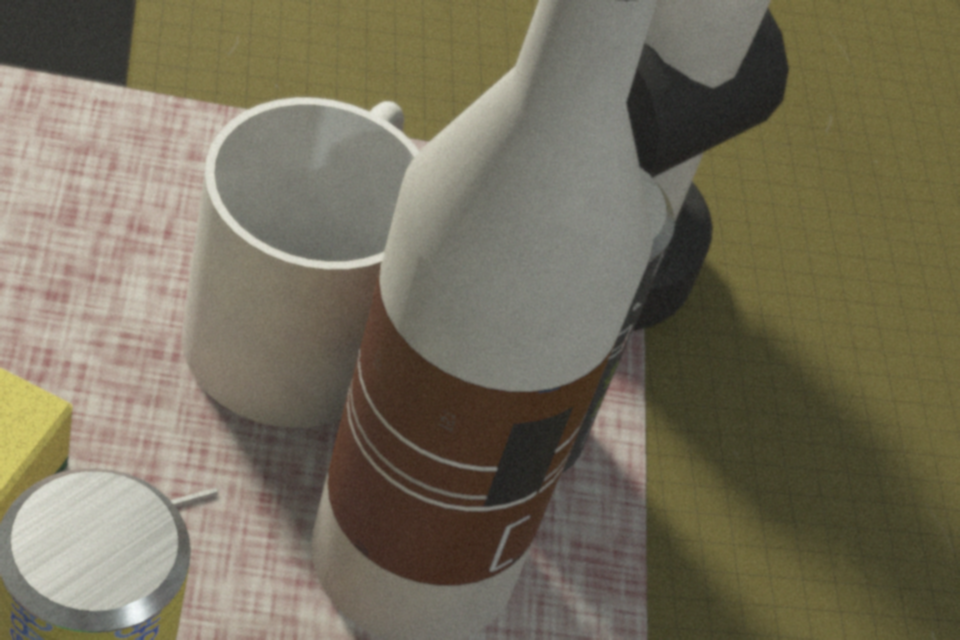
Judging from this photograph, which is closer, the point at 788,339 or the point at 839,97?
the point at 788,339

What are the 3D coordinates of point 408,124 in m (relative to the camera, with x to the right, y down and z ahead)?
(-0.031, -0.085, 0.870)

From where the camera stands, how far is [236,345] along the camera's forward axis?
0.725m

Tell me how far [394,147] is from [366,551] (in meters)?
0.153

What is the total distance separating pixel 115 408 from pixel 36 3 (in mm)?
1332

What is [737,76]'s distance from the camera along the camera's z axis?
740 mm

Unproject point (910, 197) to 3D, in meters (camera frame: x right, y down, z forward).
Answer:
(0.195, -0.055, 0.906)

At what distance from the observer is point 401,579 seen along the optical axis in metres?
0.675

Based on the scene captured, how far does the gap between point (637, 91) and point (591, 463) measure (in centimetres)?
14.7

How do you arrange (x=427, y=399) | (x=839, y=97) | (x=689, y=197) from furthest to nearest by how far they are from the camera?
1. (x=839, y=97)
2. (x=689, y=197)
3. (x=427, y=399)

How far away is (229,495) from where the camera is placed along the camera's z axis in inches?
28.71

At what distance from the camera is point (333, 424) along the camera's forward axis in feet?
2.489

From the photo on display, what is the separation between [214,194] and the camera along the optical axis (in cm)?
69.4

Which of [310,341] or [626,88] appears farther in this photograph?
[310,341]

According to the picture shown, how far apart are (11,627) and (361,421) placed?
0.138 meters

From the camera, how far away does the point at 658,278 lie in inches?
31.28

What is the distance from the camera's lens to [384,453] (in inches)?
25.02

